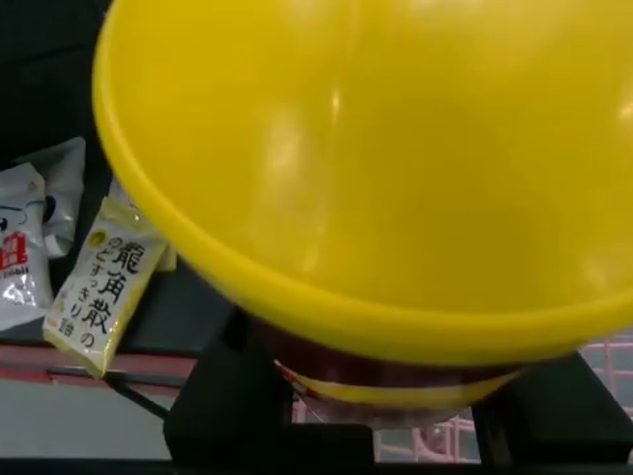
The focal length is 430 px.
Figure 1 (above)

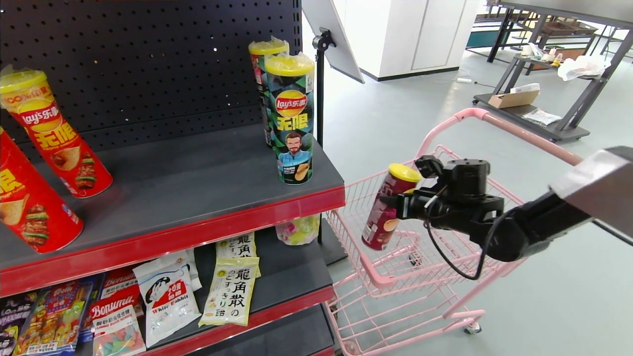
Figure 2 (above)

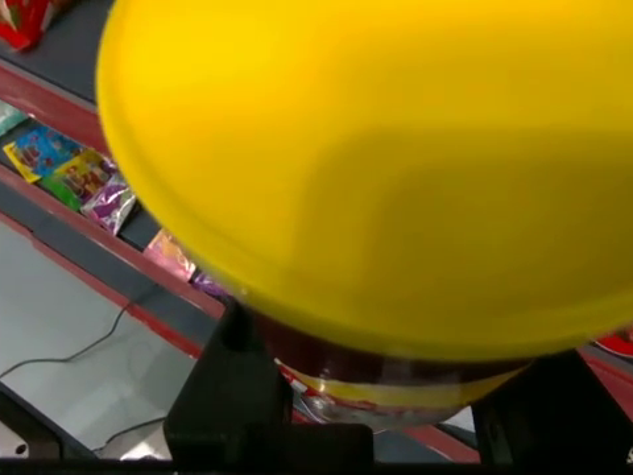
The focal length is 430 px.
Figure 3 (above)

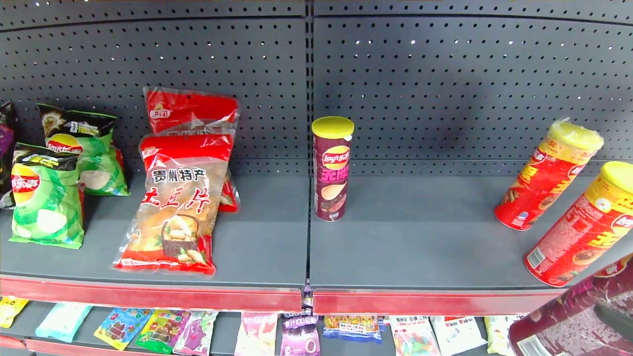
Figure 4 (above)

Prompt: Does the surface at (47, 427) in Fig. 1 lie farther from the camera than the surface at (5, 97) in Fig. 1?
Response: yes

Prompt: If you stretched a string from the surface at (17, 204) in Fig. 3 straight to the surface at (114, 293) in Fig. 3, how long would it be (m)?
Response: 0.47 m

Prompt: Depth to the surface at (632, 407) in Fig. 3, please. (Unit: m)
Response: 0.25 m

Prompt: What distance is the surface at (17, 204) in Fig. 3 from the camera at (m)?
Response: 1.38 m

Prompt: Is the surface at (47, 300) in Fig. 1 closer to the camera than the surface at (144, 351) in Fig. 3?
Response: yes

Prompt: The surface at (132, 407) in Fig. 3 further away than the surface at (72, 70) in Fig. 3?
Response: yes

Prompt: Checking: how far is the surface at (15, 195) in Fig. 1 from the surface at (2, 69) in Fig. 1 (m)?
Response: 0.18 m

